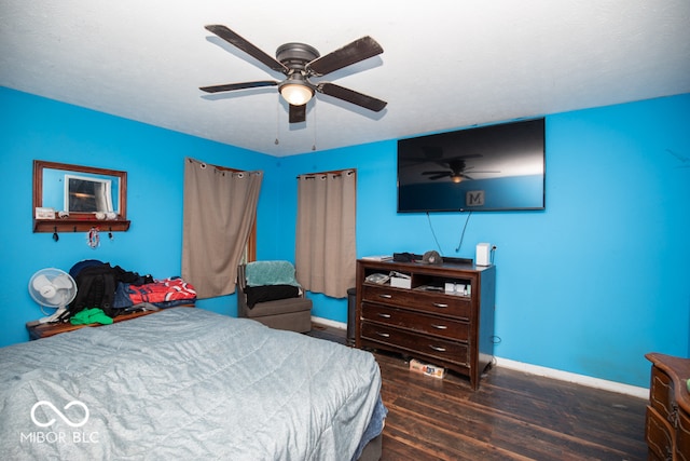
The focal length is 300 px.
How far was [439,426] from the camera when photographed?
6.96 ft

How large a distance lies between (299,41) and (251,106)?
1164 mm

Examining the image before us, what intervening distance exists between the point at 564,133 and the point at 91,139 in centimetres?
459

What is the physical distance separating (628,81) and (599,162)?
0.72m

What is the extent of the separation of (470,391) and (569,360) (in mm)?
1042

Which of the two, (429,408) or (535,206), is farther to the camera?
(535,206)

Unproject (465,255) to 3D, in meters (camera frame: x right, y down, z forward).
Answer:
(1.35, 0.28, 3.36)

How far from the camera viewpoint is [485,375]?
2906 millimetres

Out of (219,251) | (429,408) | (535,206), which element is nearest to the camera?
(429,408)

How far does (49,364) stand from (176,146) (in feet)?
9.00

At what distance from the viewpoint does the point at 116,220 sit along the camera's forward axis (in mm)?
3090

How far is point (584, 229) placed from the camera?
9.07ft

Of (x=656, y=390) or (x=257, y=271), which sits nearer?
(x=656, y=390)

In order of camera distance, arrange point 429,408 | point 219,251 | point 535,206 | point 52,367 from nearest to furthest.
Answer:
point 52,367 < point 429,408 < point 535,206 < point 219,251

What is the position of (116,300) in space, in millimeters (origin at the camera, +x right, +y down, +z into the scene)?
(-2144, 659, 2818)

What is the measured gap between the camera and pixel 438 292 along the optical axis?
2906mm

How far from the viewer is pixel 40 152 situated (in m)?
2.67

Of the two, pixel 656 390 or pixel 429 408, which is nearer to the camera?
pixel 656 390

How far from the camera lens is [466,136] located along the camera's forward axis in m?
3.21

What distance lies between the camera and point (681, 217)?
7.91ft

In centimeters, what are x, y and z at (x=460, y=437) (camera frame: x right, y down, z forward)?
(77, 138, 200)

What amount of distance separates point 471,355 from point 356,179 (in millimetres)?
2502

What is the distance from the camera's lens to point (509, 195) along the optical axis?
304cm
